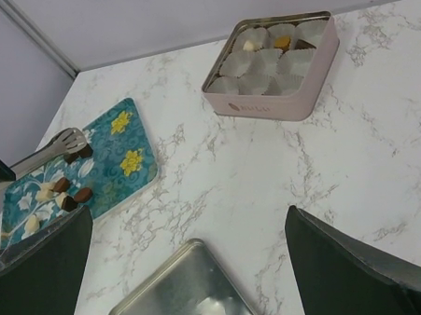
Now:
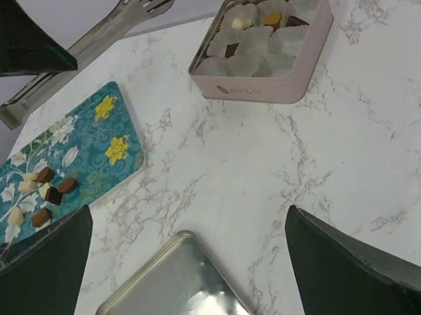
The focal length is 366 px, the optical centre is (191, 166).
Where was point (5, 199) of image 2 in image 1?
[22, 208]
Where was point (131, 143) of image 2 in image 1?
[145, 156]
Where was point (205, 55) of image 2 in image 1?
[218, 74]
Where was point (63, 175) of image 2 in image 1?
[78, 185]
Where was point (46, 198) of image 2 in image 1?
[62, 207]
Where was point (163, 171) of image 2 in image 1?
[176, 182]
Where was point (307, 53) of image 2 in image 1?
[314, 74]
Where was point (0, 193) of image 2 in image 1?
[17, 201]
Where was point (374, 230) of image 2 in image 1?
[376, 240]
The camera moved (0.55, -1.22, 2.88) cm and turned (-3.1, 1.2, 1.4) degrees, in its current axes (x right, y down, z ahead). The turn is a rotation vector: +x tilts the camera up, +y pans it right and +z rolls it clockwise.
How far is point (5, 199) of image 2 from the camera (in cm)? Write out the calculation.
Same point in image 1: (22, 208)
Lens distortion: small
Corrected for the turn = (22, 208) rotated by (3.1, -1.2, -1.4) degrees = (14, 193)
Shift in x = 14 - 5 = 9 px, too small to triangulate
Estimated depth ~ 76.0 cm
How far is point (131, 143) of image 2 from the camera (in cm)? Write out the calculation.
Same point in image 1: (145, 156)
Lens distortion: small
Corrected for the turn = (145, 156) rotated by (3.1, -1.2, -1.4) degrees = (137, 137)
Shift in x = 137 - 131 = 6 px, too small to triangulate
Estimated depth ~ 64.9 cm
